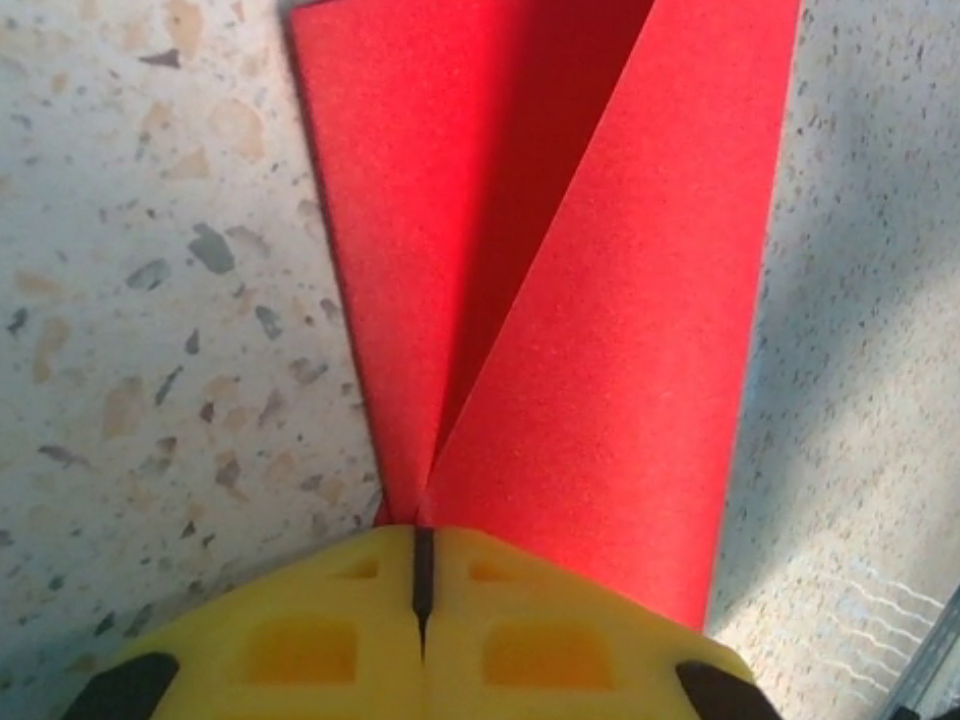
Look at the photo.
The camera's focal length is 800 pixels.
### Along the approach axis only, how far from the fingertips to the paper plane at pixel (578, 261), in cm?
Roughly 1.9 cm

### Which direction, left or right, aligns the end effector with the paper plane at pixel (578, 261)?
Right

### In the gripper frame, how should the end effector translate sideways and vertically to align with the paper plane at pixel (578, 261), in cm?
Right 1.8 cm, up 3.1 cm

